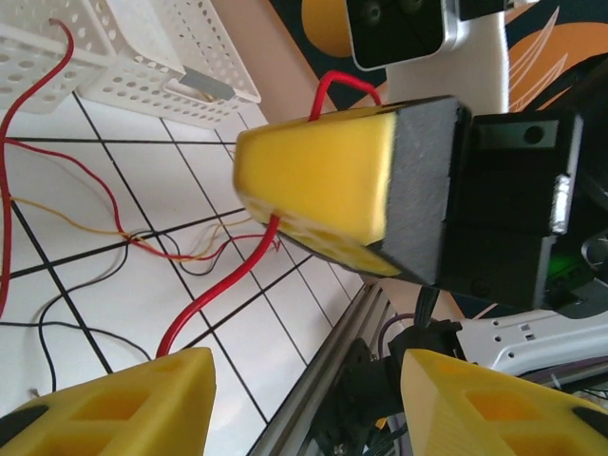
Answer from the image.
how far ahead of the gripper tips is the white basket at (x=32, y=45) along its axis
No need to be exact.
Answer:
0.18 metres
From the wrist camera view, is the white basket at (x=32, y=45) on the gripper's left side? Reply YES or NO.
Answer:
YES
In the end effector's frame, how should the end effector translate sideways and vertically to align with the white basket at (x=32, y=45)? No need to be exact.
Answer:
left 0.17 metres and up 0.07 metres
